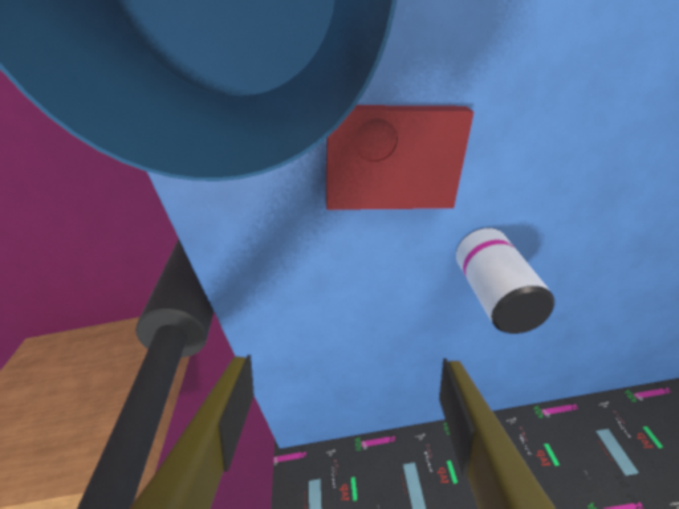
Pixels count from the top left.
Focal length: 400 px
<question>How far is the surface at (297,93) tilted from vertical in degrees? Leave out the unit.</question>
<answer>13</answer>
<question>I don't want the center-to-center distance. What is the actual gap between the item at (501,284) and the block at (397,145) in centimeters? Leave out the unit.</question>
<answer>5.7</answer>
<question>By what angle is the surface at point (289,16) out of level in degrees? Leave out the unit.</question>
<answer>0</answer>
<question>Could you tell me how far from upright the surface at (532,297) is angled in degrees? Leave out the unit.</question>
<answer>88</answer>
